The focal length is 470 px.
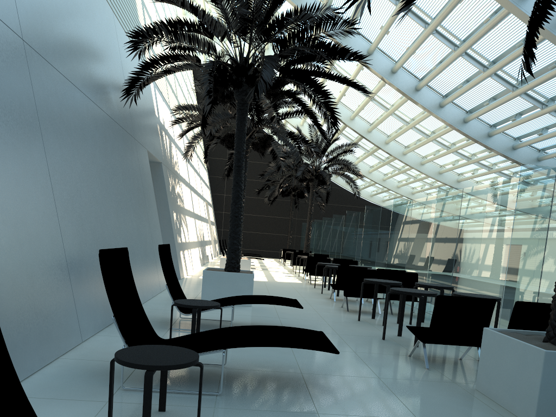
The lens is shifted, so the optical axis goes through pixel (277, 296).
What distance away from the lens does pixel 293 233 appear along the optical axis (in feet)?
113

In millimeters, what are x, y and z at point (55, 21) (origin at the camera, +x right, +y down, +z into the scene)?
(-2851, -3513, 6056)

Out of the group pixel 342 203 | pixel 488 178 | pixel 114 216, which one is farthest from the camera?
pixel 342 203

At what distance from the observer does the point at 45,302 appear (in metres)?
4.60

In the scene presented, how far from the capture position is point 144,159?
34.9 feet

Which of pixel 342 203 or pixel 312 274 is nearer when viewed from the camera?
pixel 312 274

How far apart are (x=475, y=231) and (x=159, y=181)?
27.9 ft

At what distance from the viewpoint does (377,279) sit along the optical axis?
8.73 m

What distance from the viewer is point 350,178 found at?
22843mm

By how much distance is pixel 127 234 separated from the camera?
26.8 ft

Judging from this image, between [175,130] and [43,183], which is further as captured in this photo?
[175,130]

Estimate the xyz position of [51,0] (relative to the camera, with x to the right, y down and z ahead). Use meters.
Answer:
(-2.89, -3.79, 6.05)

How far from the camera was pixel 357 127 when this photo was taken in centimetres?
2129

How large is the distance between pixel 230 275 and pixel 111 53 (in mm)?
4730

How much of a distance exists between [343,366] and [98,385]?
2.63 metres

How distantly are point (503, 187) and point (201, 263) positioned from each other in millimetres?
13781

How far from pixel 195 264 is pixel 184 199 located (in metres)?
2.37

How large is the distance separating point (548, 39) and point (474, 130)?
19.9 ft

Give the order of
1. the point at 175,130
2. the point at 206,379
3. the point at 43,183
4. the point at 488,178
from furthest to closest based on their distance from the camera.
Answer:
the point at 488,178 > the point at 175,130 > the point at 43,183 > the point at 206,379

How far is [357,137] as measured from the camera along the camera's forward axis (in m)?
24.3

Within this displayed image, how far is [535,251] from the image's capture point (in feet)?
21.7

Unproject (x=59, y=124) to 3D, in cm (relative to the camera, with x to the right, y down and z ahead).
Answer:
(-262, -206, 568)

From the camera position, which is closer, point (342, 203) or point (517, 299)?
point (517, 299)
